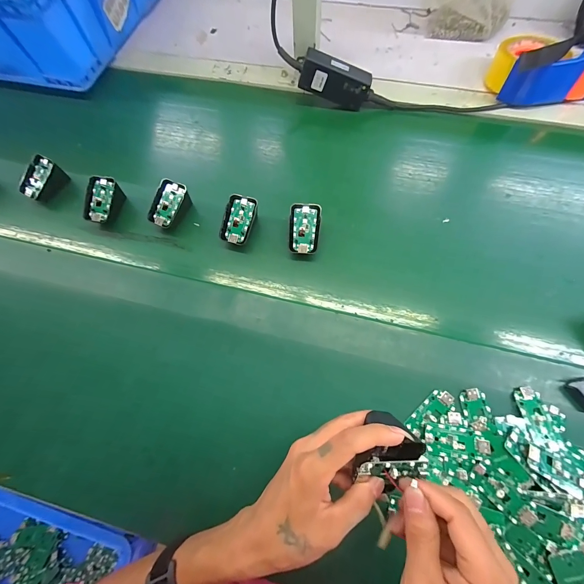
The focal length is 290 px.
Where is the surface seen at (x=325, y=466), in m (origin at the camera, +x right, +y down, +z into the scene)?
(0.026, 0.132, 0.217)

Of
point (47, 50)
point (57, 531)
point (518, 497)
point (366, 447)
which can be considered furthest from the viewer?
point (57, 531)

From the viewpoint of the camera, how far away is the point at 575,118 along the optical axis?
48.0cm

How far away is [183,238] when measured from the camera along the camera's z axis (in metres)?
0.439

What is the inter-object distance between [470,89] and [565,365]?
0.480 meters

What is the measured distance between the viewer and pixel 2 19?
465 mm

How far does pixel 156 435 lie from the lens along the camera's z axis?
13.51 inches

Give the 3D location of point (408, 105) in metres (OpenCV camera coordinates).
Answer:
(0.206, -0.331, 0.506)

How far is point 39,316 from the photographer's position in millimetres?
454

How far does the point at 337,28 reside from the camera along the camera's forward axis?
58.9 centimetres

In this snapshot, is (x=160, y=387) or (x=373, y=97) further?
(x=373, y=97)

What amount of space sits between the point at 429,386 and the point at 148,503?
35.3 cm

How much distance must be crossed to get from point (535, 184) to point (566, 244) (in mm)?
102

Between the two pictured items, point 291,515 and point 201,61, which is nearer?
point 291,515

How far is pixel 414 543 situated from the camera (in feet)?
0.680

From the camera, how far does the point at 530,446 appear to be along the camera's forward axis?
0.303 metres

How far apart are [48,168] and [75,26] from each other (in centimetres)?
27.5

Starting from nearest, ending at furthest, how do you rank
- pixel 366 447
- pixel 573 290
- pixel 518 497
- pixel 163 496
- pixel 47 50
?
pixel 366 447 < pixel 518 497 < pixel 163 496 < pixel 573 290 < pixel 47 50

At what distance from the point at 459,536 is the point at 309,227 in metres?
0.343

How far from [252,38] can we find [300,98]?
0.215 metres

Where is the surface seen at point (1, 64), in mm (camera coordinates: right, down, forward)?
(-557, -436, 547)

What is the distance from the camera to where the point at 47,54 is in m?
0.504

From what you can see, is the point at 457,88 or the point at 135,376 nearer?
the point at 135,376
